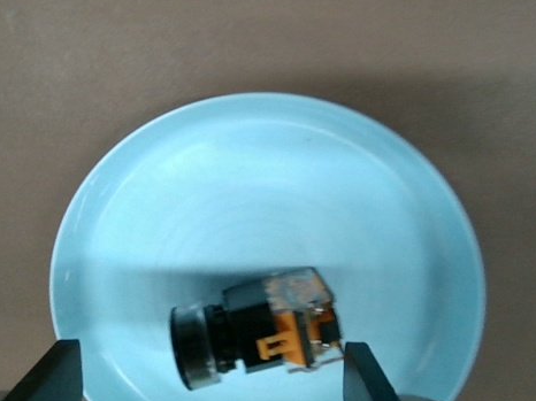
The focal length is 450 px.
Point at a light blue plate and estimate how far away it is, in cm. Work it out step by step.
Position in the image: (235, 187)
Endpoints: (51, 280), (483, 280)
Size in pixels = 483 - 51 = 432 px
Physical size: about 18.3 cm
Distance = focal length * physical size / size in pixels = 450 * 18.3 / 432 = 19.1 cm
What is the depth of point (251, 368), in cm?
17.5
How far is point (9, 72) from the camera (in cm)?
19.5
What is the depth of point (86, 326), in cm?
20.7
